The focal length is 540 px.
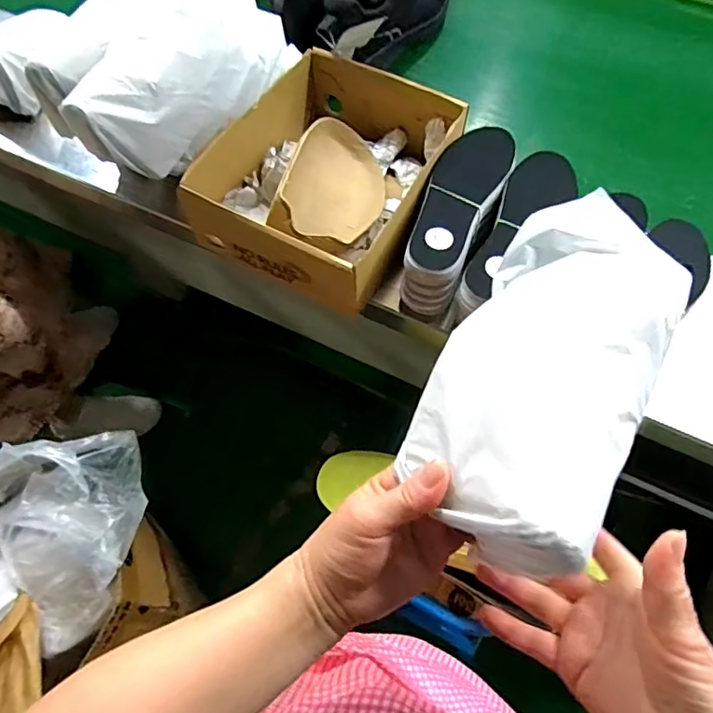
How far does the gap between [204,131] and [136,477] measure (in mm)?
526

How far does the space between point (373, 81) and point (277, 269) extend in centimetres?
28.0

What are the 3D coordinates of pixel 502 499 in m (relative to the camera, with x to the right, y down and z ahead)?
(0.068, 0.067, 0.253)

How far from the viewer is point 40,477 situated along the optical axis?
0.81 m

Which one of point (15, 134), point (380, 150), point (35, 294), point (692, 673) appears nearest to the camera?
point (692, 673)

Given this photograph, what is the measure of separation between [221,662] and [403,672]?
245 mm

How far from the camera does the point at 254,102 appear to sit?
61.7 cm

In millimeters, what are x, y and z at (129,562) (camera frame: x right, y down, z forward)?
(-323, 293, 771)

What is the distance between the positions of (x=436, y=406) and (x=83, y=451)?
27.29 inches

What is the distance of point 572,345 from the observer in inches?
11.47

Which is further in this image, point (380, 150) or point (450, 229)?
point (380, 150)

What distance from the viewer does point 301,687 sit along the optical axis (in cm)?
38.9

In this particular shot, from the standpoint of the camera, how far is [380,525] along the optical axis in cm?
28.0

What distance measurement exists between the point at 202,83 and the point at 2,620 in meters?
0.77

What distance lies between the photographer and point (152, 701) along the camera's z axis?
0.27 m

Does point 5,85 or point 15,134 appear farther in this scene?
point 15,134

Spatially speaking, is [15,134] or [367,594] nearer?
[367,594]

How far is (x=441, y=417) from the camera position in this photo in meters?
0.30

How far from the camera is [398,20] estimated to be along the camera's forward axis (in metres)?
0.78

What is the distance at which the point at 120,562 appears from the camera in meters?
0.74

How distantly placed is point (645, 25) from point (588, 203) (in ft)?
2.69

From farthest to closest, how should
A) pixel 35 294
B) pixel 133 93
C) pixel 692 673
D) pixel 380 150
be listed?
pixel 35 294 > pixel 380 150 > pixel 133 93 > pixel 692 673

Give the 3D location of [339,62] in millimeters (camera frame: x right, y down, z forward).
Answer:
(-21, -362, 666)
